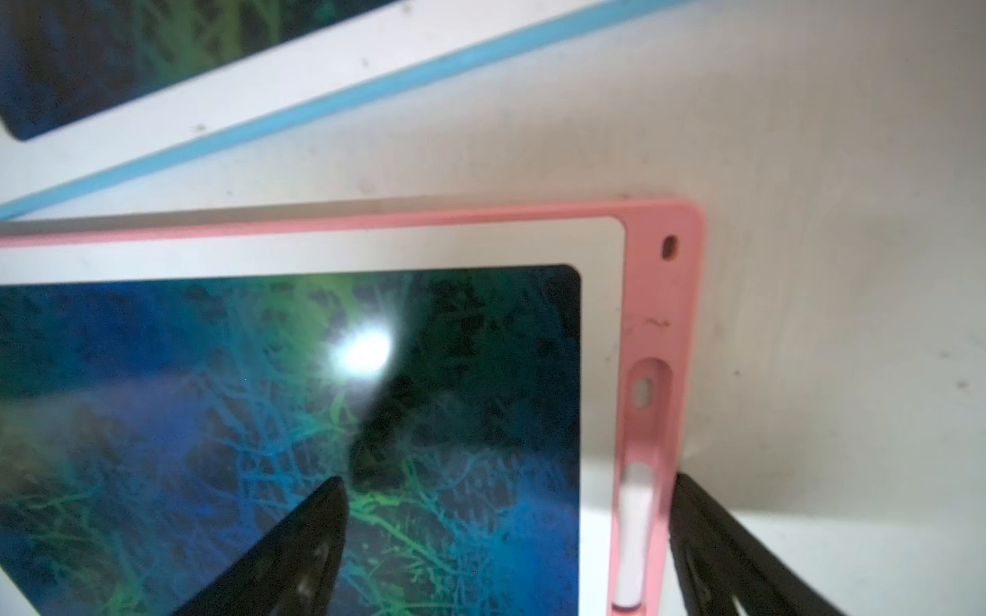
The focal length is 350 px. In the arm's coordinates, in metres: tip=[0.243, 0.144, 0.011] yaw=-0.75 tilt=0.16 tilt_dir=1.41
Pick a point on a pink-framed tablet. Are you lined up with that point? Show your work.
Pink-framed tablet: at (450, 355)
Going straight down, the gripper lands at: (498, 500)
Error right in the picture ≈ -0.011 m
Error up in the picture ≈ 0.041 m
Picture right, in the arm's axes = (cos(yaw), sin(yaw)) = (cos(-0.75), sin(-0.75)) = (0.732, -0.682)
Picture up, in the arm's axes = (-sin(yaw), cos(yaw)) = (0.682, 0.732)
Move = error right × picture right + error up × picture up = -0.011 × (0.732, -0.682) + 0.041 × (0.682, 0.732) = (0.020, 0.038) m
Target = tip + move = (0.243, 0.144) + (0.020, 0.038) = (0.263, 0.182) m
Distance to move = √(0.020² + 0.038²) = 0.043 m
Lined up (within 0.02 m)? 0.043 ≥ 0.02, so no
